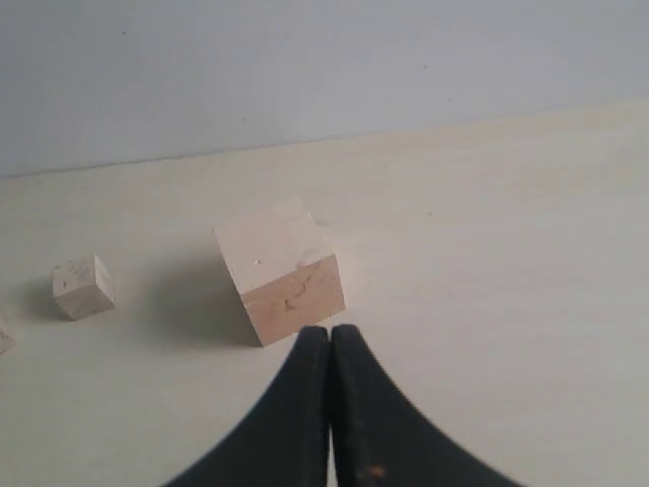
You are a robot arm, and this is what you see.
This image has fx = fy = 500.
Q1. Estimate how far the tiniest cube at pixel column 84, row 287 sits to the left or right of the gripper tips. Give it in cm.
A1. 21.4 cm left

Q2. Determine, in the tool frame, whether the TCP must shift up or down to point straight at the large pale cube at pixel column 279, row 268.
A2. down

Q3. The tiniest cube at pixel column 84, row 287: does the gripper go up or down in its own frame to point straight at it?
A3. down

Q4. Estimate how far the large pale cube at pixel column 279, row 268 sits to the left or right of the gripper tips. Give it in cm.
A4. 3.2 cm left

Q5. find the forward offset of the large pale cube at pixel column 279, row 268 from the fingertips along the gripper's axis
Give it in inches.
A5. 9.8 in

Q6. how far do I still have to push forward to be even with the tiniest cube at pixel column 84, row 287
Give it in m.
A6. 0.310 m

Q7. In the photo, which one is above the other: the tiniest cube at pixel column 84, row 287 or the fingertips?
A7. the tiniest cube at pixel column 84, row 287

